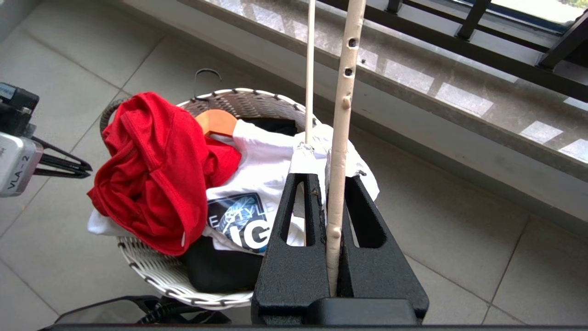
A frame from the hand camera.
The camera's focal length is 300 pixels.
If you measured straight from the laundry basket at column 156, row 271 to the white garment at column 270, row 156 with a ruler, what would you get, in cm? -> Roughly 25.6 centimetres.
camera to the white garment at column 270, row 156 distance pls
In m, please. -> The camera is 0.466 metres from the white garment at column 270, row 156.
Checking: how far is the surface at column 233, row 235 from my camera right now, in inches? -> Around 16.9 inches.
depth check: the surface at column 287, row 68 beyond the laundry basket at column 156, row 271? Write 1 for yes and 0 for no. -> 1
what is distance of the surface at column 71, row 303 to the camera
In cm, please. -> Maybe 79.6 centimetres.
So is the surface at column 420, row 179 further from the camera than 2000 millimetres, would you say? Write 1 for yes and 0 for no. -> 0
